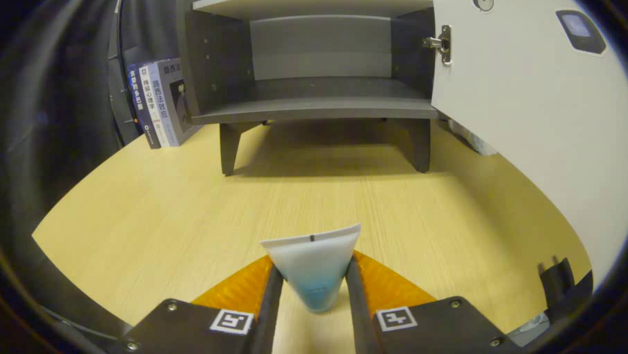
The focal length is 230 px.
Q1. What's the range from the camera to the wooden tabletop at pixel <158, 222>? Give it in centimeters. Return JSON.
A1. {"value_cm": 12.6}

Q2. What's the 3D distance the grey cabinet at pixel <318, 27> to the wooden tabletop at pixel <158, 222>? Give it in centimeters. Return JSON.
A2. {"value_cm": 26.5}

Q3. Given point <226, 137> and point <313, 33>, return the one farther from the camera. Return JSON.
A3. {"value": "point <313, 33>"}

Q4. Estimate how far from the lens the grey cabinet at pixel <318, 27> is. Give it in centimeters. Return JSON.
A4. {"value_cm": 20.3}

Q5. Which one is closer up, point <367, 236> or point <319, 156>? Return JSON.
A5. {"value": "point <367, 236>"}

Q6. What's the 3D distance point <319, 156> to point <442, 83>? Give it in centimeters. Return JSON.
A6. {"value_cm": 12.0}

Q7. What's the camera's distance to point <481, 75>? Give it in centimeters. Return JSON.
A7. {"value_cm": 7.6}

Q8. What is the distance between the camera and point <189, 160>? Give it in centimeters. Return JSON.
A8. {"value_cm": 19.4}

